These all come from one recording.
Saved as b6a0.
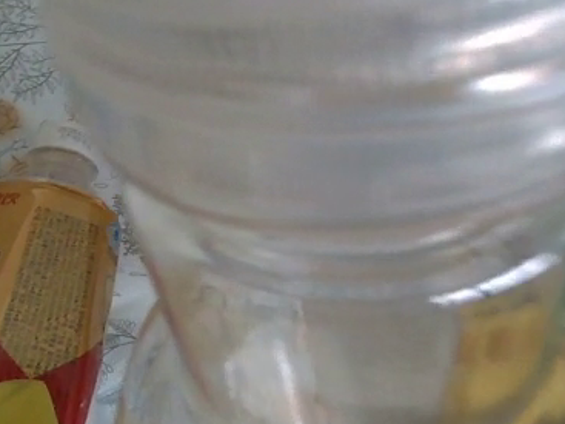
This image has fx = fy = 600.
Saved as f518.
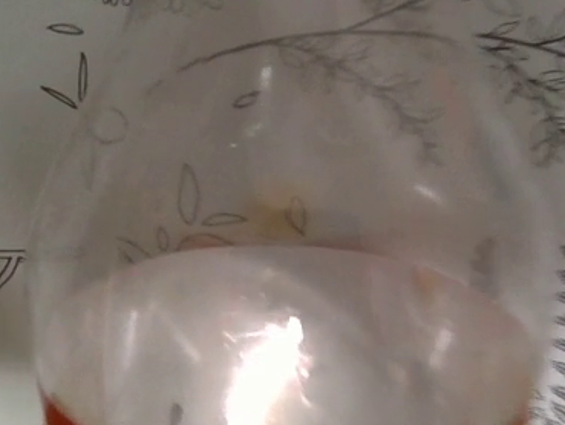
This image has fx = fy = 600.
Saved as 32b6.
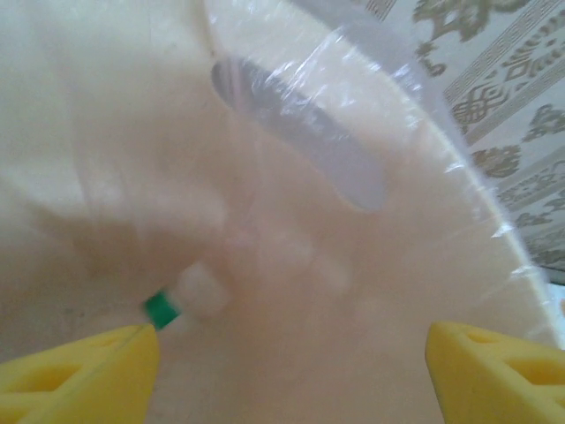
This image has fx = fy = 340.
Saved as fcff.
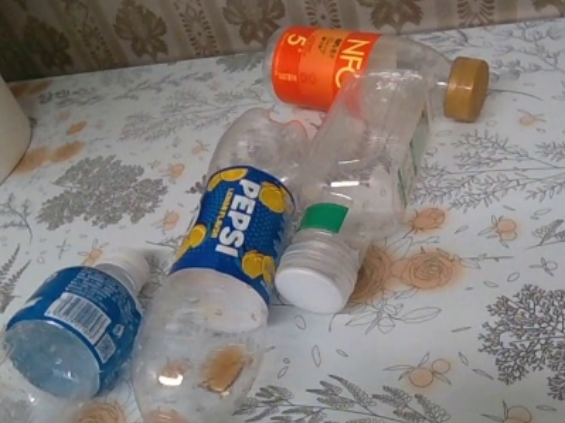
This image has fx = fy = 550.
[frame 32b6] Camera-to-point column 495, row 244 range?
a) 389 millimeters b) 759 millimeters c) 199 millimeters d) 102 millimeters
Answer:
d
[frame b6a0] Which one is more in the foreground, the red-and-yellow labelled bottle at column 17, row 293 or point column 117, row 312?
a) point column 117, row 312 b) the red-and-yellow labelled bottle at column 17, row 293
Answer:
b
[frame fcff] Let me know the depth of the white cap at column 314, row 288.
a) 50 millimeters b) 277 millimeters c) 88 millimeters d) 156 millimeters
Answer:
b
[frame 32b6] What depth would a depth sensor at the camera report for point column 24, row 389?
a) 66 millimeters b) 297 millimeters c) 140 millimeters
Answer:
a
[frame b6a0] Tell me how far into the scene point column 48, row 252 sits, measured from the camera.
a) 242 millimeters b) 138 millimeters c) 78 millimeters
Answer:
a
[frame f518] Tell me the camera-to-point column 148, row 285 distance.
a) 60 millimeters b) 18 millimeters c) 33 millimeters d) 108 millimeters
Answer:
d
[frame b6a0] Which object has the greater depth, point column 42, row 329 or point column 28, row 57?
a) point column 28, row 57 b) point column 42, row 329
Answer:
a
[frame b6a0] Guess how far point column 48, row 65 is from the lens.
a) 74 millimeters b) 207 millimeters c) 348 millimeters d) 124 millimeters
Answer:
c
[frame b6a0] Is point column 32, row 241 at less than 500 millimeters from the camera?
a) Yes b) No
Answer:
a
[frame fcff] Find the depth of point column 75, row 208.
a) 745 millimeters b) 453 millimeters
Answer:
b
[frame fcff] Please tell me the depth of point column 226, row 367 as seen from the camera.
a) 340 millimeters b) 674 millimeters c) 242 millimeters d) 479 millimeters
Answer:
c
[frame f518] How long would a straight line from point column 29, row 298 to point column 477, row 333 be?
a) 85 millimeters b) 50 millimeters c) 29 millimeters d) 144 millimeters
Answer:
a
